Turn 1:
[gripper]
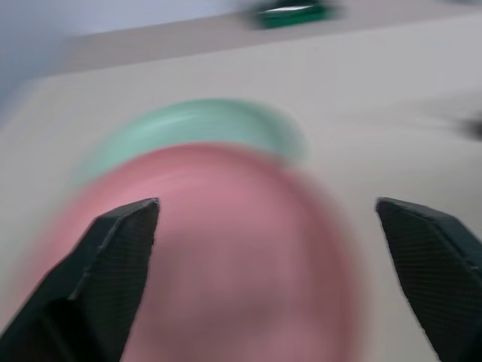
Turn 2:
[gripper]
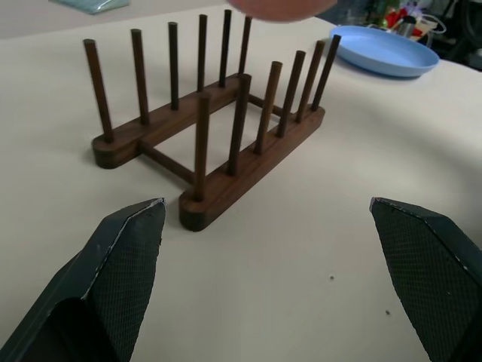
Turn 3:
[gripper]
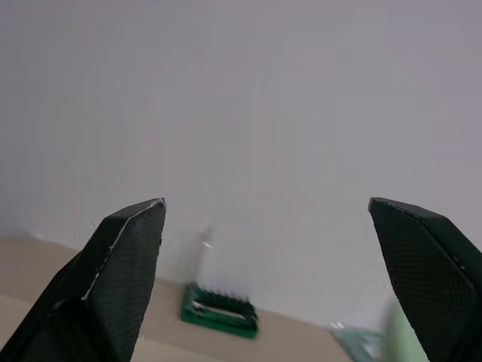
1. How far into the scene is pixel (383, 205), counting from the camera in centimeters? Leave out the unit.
9.5
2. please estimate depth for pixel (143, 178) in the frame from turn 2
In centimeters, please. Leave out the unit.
24.2
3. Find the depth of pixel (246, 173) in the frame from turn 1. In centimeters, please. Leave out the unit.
21.8
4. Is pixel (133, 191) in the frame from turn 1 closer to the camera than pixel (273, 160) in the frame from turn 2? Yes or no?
Yes.
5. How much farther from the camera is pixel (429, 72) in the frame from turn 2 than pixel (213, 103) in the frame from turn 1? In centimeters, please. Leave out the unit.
20.7
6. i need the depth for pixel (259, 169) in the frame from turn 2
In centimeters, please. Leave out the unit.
25.2
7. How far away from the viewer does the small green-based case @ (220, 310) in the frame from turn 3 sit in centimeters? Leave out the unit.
59.1
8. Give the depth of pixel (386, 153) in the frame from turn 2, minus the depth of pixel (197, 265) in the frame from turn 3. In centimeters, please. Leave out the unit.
-39.6
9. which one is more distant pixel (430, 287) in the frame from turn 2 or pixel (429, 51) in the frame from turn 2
pixel (429, 51) in the frame from turn 2
